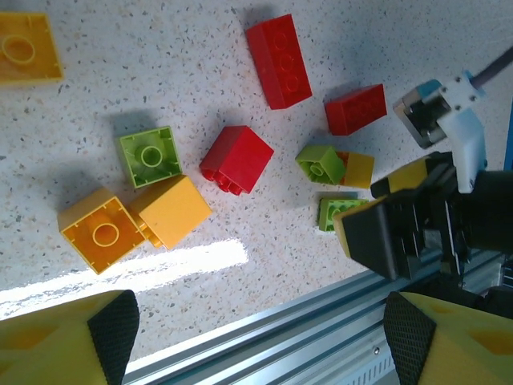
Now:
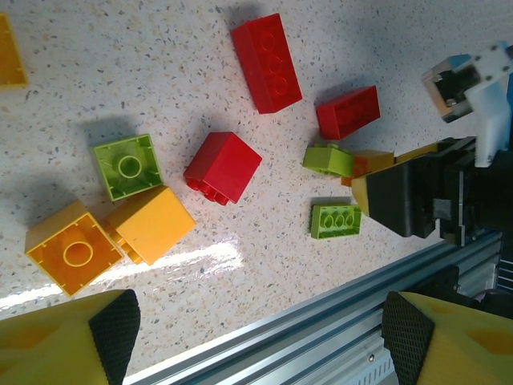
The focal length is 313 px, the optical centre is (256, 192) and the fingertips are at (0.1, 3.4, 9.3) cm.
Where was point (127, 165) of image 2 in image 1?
[148, 155]
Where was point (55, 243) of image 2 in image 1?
[85, 224]
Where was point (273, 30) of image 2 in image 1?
[286, 29]
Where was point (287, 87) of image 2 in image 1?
[298, 84]
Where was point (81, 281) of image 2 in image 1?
[108, 260]
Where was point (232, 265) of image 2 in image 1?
[243, 254]
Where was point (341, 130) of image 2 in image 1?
[349, 126]
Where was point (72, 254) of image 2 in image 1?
[100, 235]
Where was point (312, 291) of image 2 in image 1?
[319, 282]
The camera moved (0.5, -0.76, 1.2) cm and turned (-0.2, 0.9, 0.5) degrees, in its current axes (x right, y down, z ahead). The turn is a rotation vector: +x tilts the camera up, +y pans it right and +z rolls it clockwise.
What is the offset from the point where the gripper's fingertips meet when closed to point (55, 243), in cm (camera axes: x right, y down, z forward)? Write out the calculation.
Same point in image 1: (85, 224)
Lens distortion: small
With the camera's turn undone = (85, 224) rotated by (0.2, -0.9, -0.5) degrees = (79, 225)
Disparity in x = 79 - 55 = 24 px
Pixels from centre = 79 - 256 = -177 px
Depth = (focal length * move right - pixels from centre * move ahead) / disparity = (313 * 0.5 - (-177) * 1.2) / 24 = (156.5 - (-212.4)) / 24 = 368.9 / 24 = 15.4 cm
Right of the camera = (x - centre x) * depth / focal length = (55 - 256) * 15.4 / 313 = -9.9 cm
Down from the camera = (y - centre y) * depth / focal length = (243 - 192) * 15.4 / 313 = 2.5 cm
From the fingertips = (right, down, depth) - fingertips = (-9.9, 2.5, 15.4) - (0.1, 3.4, 9.3) = (-10.0, -0.9, 6.1) cm
Between the fingers? no
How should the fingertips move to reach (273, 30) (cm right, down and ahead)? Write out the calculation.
Same point in image 1: (286, 29)
Lens distortion: small
With the camera's turn undone = (286, 29) rotated by (0.2, -0.9, -0.5) degrees = (280, 28)
Disparity in x = 280 - 273 = 7 px, too small to triangulate
Estimated depth ~ 22.2 cm
Right of the camera = (x - centre x) * depth / focal length = (273 - 256) * 22.2 / 313 = 1.2 cm
Down from the camera = (y - centre y) * depth / focal length = (30 - 192) * 22.2 / 313 = -11.5 cm
From the fingertips = (right, down, depth) - fingertips = (1.2, -11.5, 22.2) - (0.1, 3.4, 9.3) = (1.1, -14.9, 12.9) cm
Between the fingers? no
